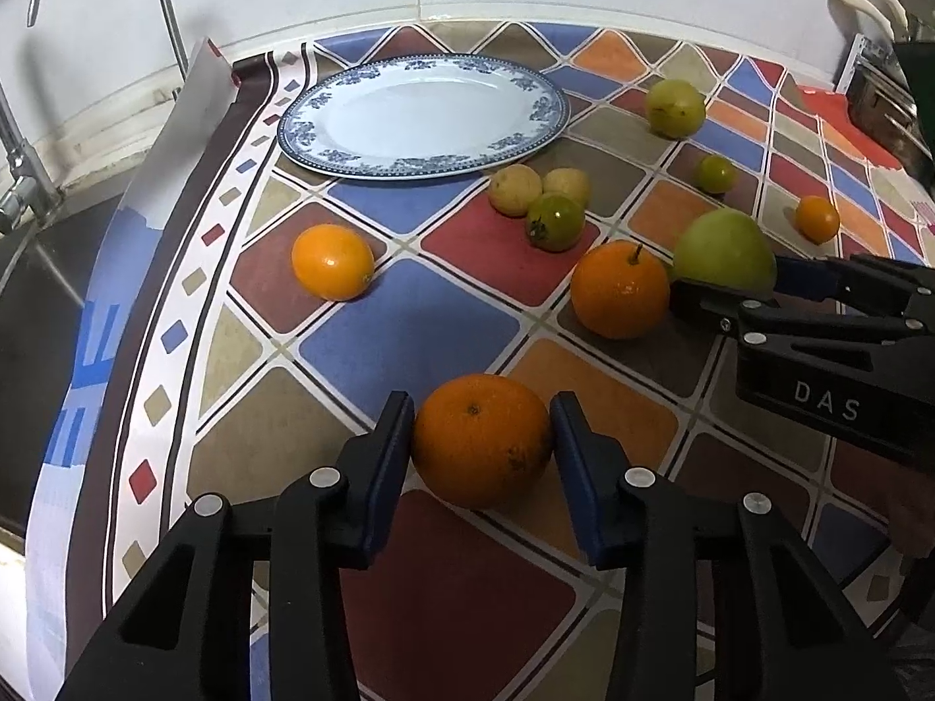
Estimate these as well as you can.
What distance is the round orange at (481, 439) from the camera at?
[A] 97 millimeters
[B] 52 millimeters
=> [A]
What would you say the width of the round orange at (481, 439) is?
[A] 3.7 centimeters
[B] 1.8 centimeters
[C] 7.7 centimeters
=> [A]
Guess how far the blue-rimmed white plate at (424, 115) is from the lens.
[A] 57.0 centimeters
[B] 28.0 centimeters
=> [B]
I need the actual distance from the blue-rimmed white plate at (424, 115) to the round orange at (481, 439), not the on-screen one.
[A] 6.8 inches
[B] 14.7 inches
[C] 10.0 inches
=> [C]
